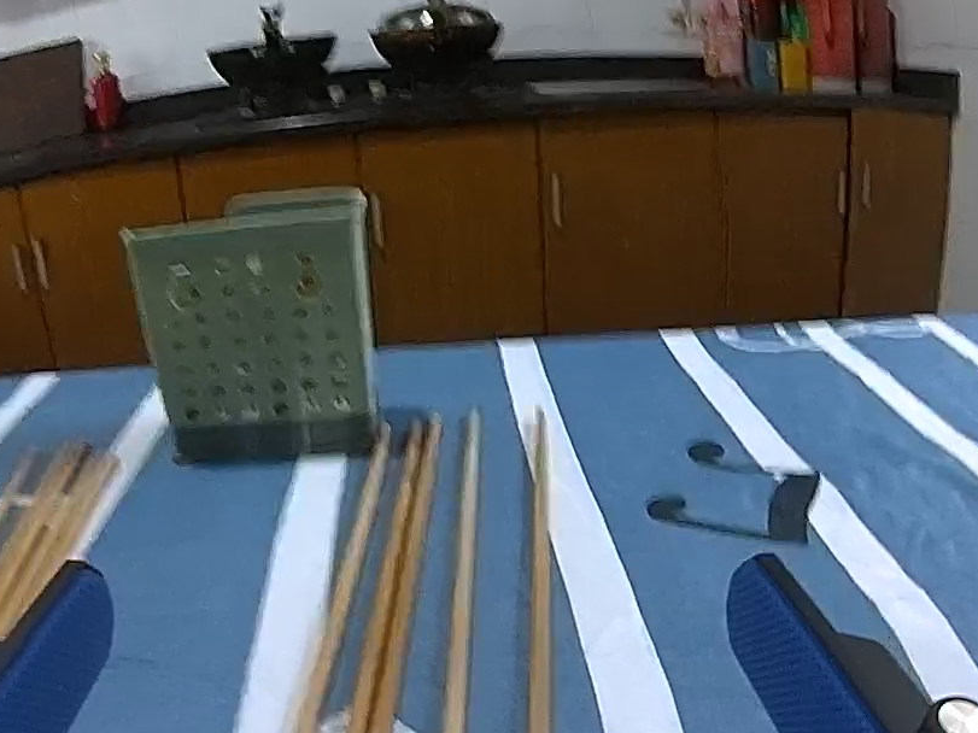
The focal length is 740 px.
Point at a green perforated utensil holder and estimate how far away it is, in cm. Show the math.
Position in the image: (256, 312)
Edges: (146, 339), (370, 320)
Size in pixels = sqrt((370 - 146)^2 + (339 - 320)^2) = 225 px
Real size ≈ 12.9 cm
Distance = focal length * real size / size in pixels = 740 * 12.9 / 225 = 42.4 cm
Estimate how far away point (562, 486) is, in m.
0.39
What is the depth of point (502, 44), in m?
1.94
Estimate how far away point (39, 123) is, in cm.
184.5
